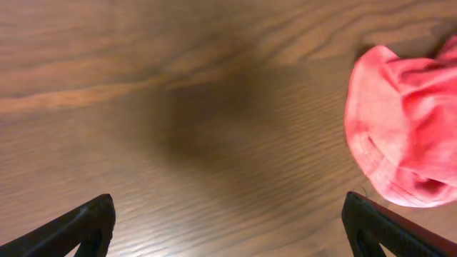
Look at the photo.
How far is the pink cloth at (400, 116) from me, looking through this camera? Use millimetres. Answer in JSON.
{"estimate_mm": 246}
